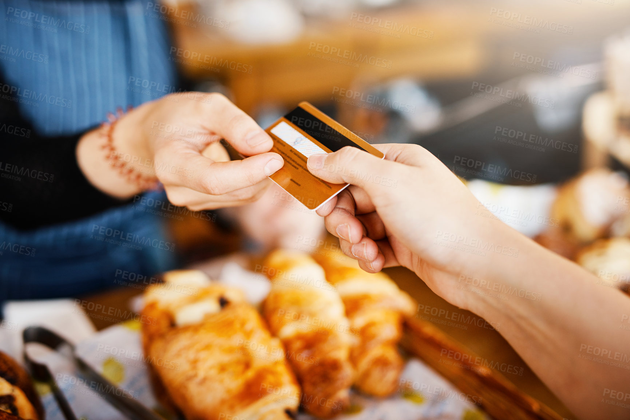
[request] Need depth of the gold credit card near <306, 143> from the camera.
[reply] 241 mm
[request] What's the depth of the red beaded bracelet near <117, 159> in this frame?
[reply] 320 mm
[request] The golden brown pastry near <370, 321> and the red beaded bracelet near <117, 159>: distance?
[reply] 217 mm
